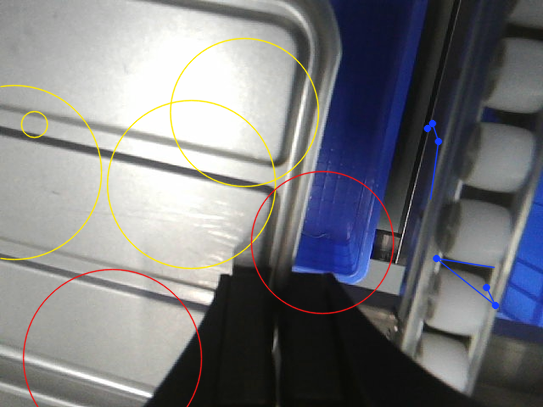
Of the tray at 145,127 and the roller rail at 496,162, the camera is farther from the roller rail.
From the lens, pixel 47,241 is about 13 cm away.
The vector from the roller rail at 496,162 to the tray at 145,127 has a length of 15 cm.
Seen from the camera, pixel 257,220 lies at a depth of 12 cm.
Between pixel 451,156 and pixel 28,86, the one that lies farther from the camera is pixel 451,156.
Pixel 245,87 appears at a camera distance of 11 cm.
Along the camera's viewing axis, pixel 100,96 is 12 cm out.
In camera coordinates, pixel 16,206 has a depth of 13 cm.
